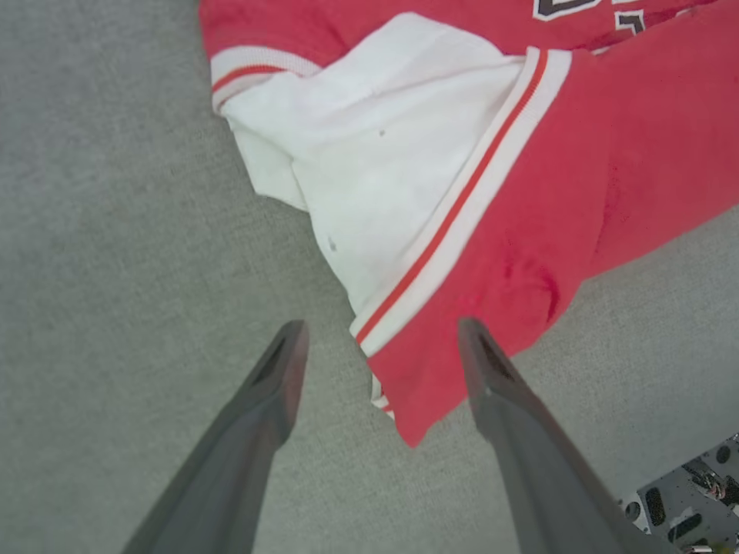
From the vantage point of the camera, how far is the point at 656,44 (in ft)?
0.578

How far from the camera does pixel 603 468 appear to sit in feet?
0.691

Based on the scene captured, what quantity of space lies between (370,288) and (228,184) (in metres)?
0.079

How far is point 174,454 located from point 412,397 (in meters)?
0.117

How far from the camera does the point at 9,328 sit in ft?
0.537

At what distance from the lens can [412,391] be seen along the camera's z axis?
0.181 m

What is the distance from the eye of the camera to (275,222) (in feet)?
0.582

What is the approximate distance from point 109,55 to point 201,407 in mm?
161

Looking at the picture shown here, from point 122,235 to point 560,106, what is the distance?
206mm

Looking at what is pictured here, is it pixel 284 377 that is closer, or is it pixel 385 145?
pixel 284 377

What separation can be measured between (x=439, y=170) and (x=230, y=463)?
14.0cm

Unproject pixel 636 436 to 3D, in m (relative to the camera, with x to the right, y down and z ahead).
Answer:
(0.153, 0.092, 0.208)

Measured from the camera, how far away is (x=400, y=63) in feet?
0.539

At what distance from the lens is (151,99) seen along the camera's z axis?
16.2 centimetres

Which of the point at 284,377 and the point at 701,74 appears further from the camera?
the point at 701,74

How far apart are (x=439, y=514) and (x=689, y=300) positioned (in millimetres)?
181

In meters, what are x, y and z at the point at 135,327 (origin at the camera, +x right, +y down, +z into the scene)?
(-0.104, 0.022, 0.172)

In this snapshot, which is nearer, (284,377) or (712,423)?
(284,377)

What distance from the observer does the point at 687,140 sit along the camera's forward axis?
6.98 inches

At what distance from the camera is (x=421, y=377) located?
0.179 m

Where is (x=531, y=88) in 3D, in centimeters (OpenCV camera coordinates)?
(7.5, -8.7, 16.8)
